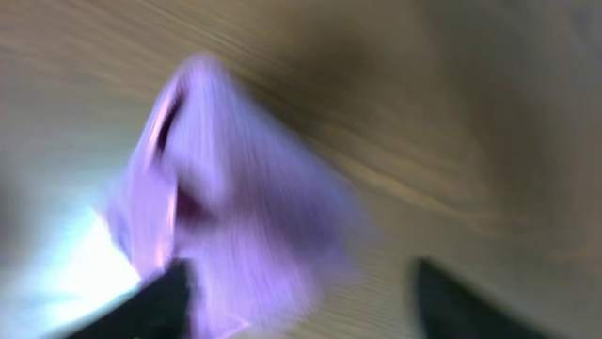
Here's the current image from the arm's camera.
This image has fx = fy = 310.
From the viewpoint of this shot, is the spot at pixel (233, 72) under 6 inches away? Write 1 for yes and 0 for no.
0

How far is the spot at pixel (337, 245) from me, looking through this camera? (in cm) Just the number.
32.4

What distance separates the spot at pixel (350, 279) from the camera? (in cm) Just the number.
33.0

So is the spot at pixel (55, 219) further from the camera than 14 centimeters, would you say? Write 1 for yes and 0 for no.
1

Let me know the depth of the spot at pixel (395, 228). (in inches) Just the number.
13.1

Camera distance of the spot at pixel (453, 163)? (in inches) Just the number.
13.3

